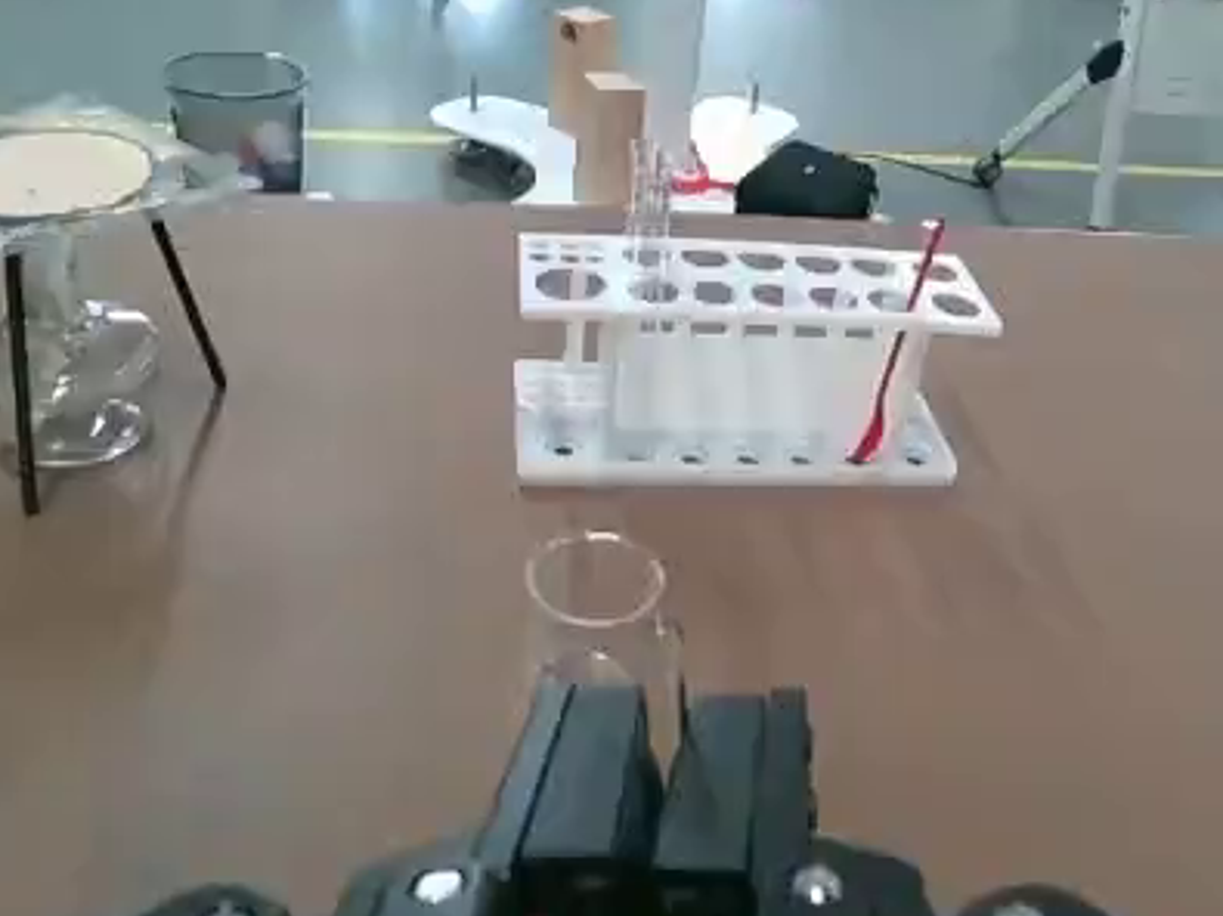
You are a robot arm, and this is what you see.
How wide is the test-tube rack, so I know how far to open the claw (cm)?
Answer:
11.8 cm
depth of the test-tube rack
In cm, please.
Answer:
56.5 cm
